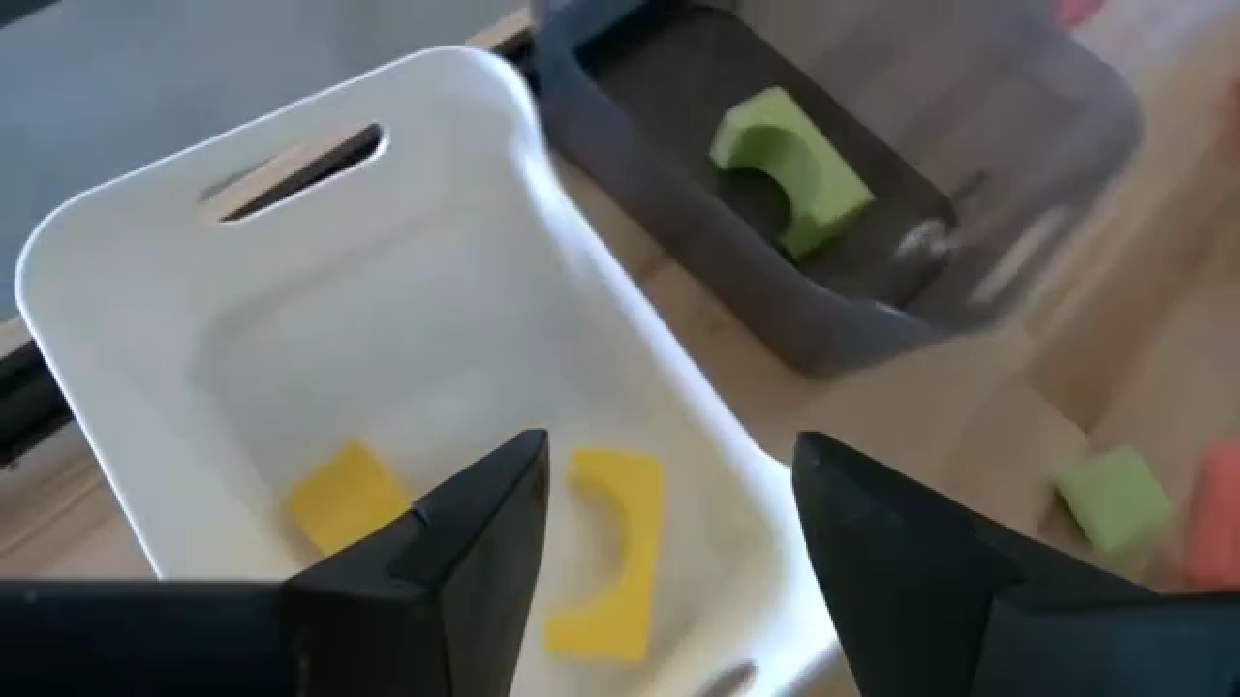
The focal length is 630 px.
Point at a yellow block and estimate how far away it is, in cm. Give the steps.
Position in the image: (345, 500)
Opposite edges: (307, 535), (384, 471)
Apparent size = √((384 − 307)² + (535 − 471)²) = 100 px
Real size ≈ 3.0 cm
Distance = focal length × real size ÷ apparent size = 630 × 3.0 ÷ 100 = 18.9 cm
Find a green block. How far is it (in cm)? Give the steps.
Position in the image: (768, 138)
Opposite edges: (733, 107), (837, 232)
Apparent size = √((837 − 733)² + (232 − 107)²) = 163 px
Real size ≈ 6.8 cm
Distance = focal length × real size ÷ apparent size = 630 × 6.8 ÷ 163 = 26.3 cm
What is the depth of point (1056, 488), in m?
0.26
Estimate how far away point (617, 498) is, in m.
0.21
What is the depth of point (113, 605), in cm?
3.5
